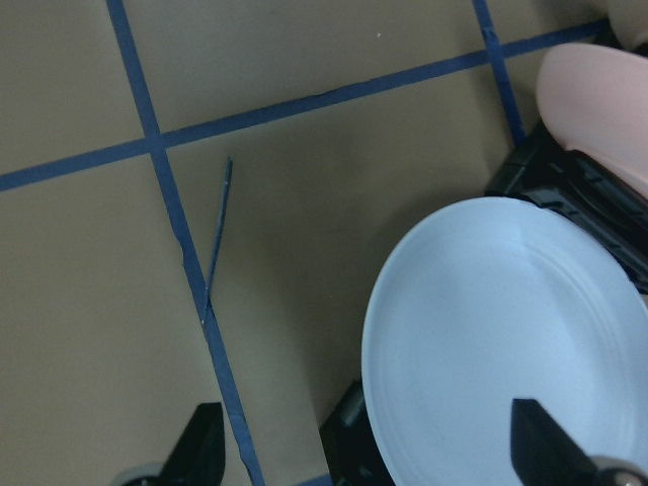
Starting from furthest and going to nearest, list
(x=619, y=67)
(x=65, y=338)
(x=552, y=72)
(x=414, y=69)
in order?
(x=414, y=69) > (x=65, y=338) > (x=552, y=72) > (x=619, y=67)

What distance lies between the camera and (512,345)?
11.81 inches

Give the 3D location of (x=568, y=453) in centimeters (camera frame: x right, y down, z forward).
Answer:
(5.8, 5.1, 11.3)

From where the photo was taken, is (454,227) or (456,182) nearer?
(454,227)

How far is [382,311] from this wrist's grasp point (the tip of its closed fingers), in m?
0.119

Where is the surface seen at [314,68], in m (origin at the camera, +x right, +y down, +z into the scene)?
(-0.009, -0.114, 0.306)

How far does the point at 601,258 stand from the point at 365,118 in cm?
17.0

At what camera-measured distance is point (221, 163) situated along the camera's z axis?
297 mm

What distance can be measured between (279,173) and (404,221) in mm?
87

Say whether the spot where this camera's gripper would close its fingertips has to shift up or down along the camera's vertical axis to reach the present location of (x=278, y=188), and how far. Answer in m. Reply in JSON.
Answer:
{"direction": "up", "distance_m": 0.093}

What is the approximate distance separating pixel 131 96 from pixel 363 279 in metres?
0.187

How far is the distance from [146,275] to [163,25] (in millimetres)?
158

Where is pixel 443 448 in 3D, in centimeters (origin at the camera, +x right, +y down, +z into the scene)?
(7.0, 12.5, 28.4)

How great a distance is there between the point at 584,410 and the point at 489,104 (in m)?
0.210

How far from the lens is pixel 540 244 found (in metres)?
0.290

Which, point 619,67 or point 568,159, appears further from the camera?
point 568,159

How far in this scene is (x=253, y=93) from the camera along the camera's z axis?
301mm

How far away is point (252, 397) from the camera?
11.57 inches

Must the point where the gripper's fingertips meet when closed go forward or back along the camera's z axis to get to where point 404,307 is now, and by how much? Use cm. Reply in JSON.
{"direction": "forward", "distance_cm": 12.7}

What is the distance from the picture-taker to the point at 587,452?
0.962 feet

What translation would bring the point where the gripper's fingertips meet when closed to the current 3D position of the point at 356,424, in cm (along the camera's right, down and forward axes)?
(0.5, 5.2, 12.2)

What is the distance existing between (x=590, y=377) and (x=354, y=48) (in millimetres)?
263

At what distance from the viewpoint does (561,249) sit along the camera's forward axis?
0.944 ft

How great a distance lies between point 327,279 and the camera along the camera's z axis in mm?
303

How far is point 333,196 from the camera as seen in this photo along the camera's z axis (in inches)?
12.01

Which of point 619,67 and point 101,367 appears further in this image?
point 101,367

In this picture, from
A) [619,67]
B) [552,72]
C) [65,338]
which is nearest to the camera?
[619,67]
